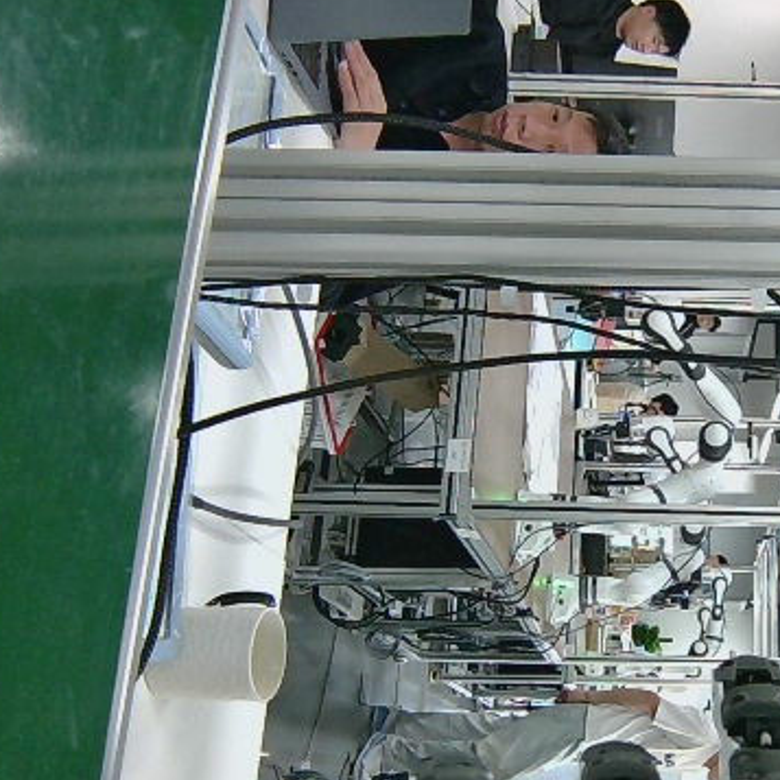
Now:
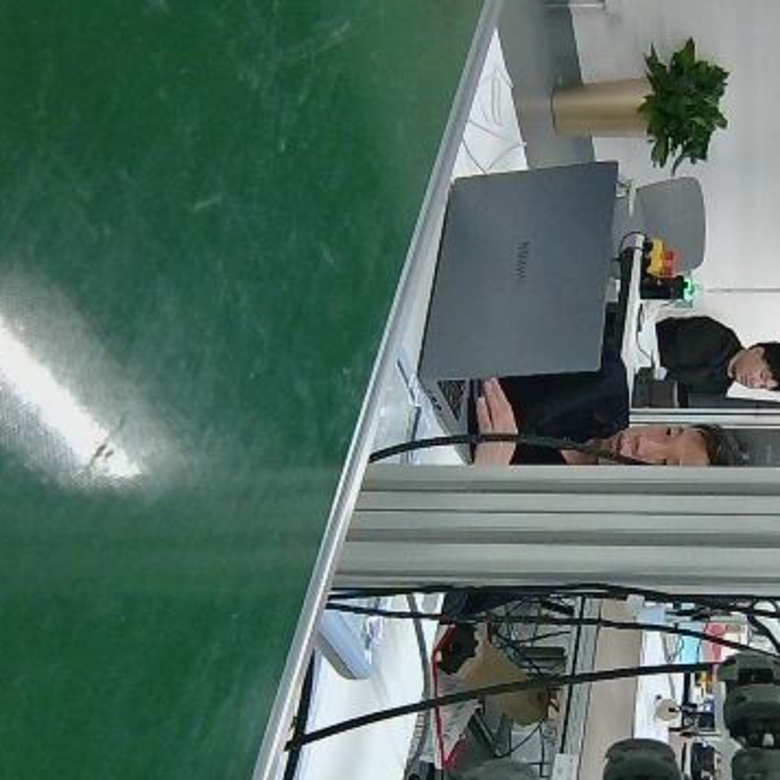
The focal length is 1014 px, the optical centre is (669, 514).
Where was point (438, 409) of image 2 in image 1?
[295, 77]
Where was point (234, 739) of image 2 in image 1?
[127, 427]
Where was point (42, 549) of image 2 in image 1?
out of view
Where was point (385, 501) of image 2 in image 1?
[248, 188]
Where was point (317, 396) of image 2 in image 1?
[162, 82]
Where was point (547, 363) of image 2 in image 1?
[411, 24]
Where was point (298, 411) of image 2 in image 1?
[144, 100]
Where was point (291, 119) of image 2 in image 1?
out of view
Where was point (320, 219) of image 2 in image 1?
out of view
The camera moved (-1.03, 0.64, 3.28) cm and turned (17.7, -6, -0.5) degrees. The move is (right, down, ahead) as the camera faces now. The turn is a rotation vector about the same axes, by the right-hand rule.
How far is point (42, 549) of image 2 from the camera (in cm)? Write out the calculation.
Match in image 1: out of view, so can't triangulate
Depth by eye ≈ 21.3 cm
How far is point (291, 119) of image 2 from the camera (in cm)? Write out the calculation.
Match in image 1: out of view, so can't triangulate
Depth by eye ≈ 32.1 cm
